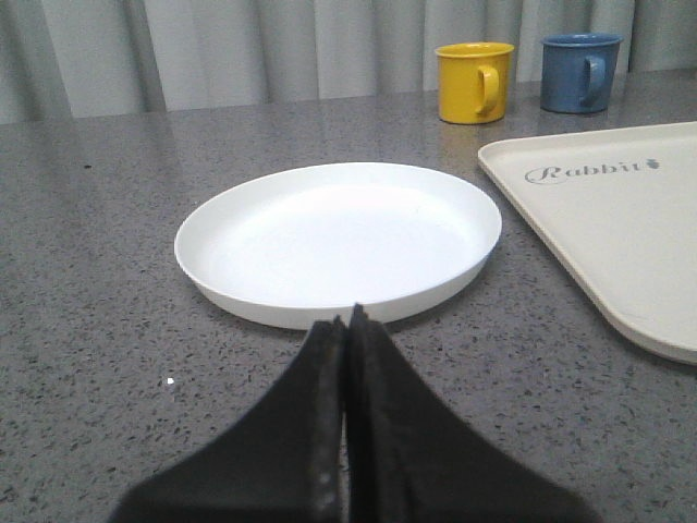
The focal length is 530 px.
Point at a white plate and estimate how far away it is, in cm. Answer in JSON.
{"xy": [217, 245], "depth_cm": 32.7}
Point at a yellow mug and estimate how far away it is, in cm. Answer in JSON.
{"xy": [475, 82], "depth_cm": 52.5}
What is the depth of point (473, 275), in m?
0.265
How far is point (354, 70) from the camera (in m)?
0.690
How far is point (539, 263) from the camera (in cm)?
29.2
